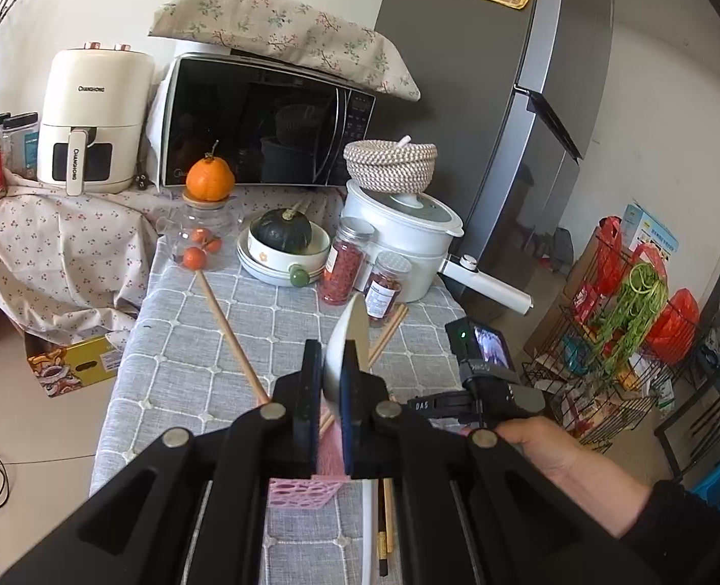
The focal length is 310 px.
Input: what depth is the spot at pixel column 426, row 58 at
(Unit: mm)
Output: Around 670 millimetres.
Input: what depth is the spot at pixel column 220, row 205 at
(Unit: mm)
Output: Around 463 millimetres.
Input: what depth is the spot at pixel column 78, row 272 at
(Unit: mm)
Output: Around 414 millimetres.
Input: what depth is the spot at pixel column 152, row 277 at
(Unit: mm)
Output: Around 465 millimetres.
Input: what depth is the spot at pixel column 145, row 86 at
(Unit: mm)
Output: Around 394 millimetres.
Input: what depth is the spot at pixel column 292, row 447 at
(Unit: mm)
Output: Around 72 millimetres.
